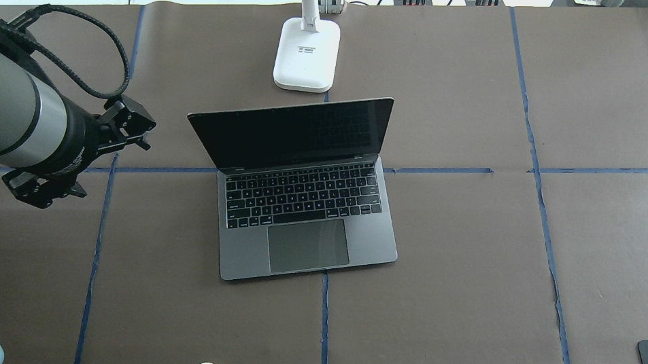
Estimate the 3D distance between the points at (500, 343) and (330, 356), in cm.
28.2
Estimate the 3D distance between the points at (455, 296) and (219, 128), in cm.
53.5
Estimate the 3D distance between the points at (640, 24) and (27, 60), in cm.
114.8
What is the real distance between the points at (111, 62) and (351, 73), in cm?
49.5
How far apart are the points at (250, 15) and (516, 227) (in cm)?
70.6
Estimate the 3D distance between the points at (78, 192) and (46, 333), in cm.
37.2
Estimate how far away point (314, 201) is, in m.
0.86
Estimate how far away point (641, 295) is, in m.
0.82
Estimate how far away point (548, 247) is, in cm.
85.1
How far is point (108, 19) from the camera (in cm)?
102.3
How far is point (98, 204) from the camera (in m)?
0.86
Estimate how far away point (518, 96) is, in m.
0.97
